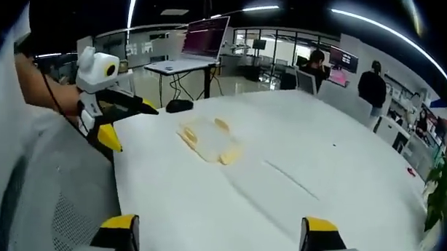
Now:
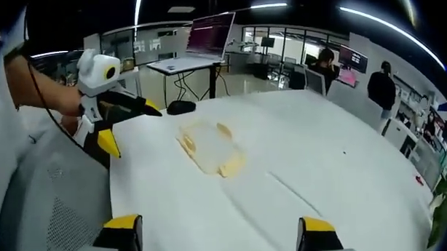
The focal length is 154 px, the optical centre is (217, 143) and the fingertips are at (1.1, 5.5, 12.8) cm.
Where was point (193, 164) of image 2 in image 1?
[194, 155]
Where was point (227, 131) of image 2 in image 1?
[225, 125]
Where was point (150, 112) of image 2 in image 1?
[147, 111]
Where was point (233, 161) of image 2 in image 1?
[232, 151]
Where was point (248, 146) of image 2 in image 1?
[245, 139]
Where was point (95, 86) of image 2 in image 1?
[95, 82]
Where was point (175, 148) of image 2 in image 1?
[176, 141]
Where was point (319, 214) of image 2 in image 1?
[316, 199]
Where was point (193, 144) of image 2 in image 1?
[194, 136]
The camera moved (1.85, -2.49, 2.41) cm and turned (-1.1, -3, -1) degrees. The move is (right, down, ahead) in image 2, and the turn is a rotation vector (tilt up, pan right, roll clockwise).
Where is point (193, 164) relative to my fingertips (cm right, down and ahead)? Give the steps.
In image 1: (194, 155)
Lens distortion: too large to triangulate
Depth ≈ 31.1 cm
Right of the camera = (x − centre x) × depth / focal length = (193 − 217) × 31.1 / 154 = -4.8 cm
Down from the camera = (y − centre y) × depth / focal length = (164 − 143) × 31.1 / 154 = 4.2 cm
Offset = (right, down, depth) − fingertips = (-4.8, 4.2, 31.1) − (1.1, 5.5, 12.8) = (-5.9, -1.3, 18.3) cm
Would the fingertips close on that exact spot? no
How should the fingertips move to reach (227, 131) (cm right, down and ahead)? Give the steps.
In image 1: (225, 125)
Lens distortion: small
With the camera's turn undone = (225, 125) rotated by (1.1, 3, 1) degrees = (233, 122)
Parallax in y = 122 − 131 = -9 px, too small to triangulate
Depth ≈ 36.5 cm
Right of the camera ≈ 2.4 cm
Down from the camera ≈ -3.0 cm
Offset = (right, down, depth) − fingertips = (2.4, -3.0, 36.5) − (1.1, 5.5, 12.8) = (1.3, -8.5, 23.7) cm
Would the fingertips close on that exact spot? no
